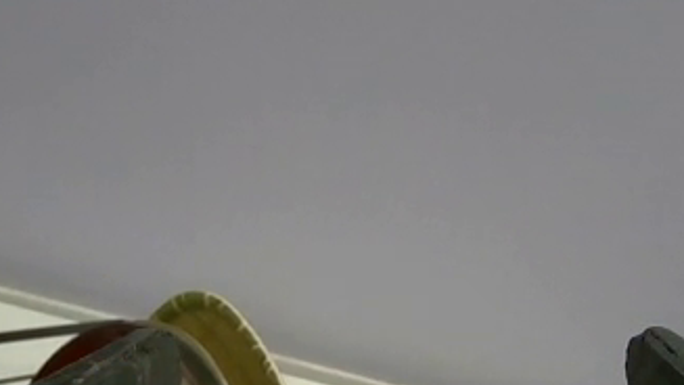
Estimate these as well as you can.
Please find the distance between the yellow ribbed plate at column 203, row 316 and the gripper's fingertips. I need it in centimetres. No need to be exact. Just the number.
39
